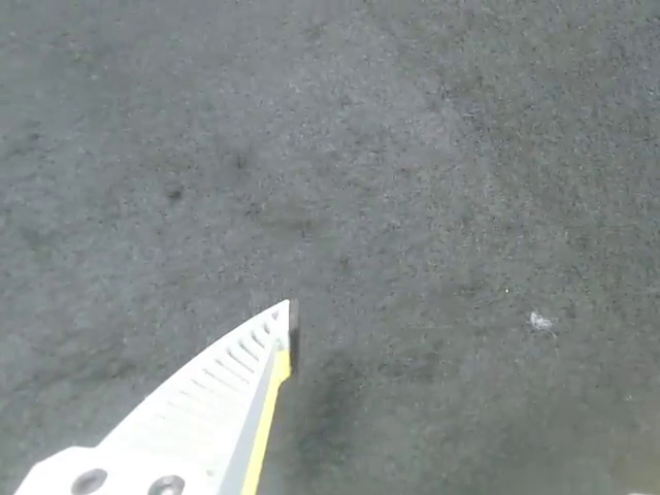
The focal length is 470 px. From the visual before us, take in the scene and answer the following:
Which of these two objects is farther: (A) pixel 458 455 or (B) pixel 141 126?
(B) pixel 141 126

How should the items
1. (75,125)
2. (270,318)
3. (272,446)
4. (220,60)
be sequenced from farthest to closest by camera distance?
(220,60) → (75,125) → (272,446) → (270,318)

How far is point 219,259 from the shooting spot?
164mm

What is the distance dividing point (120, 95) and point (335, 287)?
11.0cm

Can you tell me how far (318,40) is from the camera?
207 millimetres

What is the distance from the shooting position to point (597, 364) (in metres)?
0.174

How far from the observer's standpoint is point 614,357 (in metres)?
0.176

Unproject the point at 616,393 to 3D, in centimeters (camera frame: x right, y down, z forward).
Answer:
(10.8, 5.5, 17.1)

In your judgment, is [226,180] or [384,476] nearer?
[384,476]

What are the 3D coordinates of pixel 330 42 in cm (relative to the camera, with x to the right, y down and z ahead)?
(0.5, -8.8, 20.8)

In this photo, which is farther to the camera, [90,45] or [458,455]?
[90,45]

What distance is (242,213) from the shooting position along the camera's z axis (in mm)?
172

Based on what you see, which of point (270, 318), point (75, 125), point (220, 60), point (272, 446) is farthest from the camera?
point (220, 60)

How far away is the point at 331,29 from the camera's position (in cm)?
21.1

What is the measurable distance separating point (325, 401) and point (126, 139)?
4.65 inches

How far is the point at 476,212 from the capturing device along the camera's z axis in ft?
0.620

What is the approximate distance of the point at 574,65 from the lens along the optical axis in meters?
0.230

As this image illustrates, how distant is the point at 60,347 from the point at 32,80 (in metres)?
0.102

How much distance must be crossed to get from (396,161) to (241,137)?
63 mm

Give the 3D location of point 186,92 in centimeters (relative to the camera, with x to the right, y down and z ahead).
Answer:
(-5.3, -5.9, 18.6)

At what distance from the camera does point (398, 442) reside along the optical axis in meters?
0.152

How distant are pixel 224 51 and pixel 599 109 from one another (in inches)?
6.87

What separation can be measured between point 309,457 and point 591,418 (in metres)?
0.101
